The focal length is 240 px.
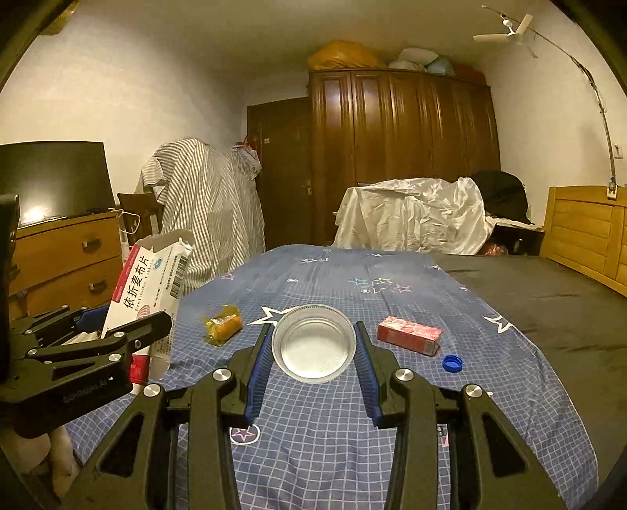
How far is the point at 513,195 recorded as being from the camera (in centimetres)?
130.4

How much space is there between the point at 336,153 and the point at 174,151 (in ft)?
4.440

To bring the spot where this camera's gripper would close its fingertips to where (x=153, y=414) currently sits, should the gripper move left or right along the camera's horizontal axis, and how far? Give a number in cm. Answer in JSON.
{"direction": "left", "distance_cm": 4.8}

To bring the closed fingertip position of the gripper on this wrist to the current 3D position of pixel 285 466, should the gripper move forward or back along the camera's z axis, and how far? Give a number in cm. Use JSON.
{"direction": "forward", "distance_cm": 5.4}

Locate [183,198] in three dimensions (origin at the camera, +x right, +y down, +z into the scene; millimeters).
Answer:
(-812, -443, 1314)

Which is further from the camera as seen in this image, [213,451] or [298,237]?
[298,237]

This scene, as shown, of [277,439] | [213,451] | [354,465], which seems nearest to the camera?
[213,451]

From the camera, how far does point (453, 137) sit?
169.0 cm

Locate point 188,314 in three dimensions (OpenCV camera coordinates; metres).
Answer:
(-0.300, 0.110, 0.524)

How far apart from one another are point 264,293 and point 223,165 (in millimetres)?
1522

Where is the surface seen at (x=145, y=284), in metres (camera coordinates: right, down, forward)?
(-0.136, 0.013, 0.163)

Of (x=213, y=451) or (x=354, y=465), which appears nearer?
(x=213, y=451)

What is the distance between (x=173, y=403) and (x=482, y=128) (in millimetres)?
2662

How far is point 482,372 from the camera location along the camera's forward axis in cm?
30.7

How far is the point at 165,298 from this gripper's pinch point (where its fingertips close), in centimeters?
12.1

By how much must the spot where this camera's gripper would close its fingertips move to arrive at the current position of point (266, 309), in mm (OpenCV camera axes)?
(-114, 62, 451)

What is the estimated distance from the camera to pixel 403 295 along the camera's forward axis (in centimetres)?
67.1

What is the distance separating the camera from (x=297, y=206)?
264.0 centimetres

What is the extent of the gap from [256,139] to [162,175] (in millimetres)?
1542

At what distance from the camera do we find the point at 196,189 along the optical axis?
4.503ft

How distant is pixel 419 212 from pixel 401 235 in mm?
210

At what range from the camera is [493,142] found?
5.219 feet

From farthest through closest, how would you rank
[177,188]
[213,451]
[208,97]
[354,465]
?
[208,97]
[177,188]
[354,465]
[213,451]

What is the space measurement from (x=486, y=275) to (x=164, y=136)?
87.54 inches

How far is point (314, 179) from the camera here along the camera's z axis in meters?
2.077

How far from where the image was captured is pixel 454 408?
0.195ft

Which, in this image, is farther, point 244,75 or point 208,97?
point 244,75
